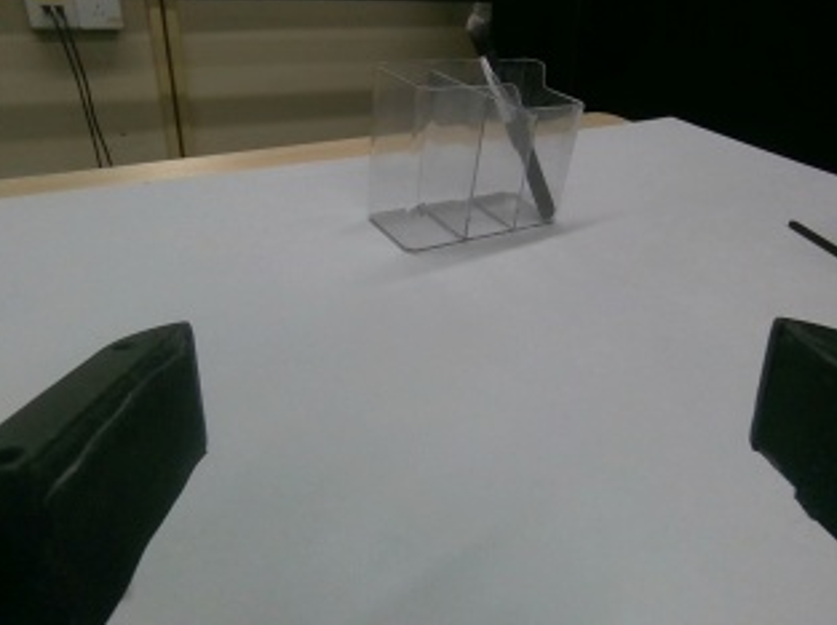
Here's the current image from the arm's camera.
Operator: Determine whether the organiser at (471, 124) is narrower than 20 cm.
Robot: yes
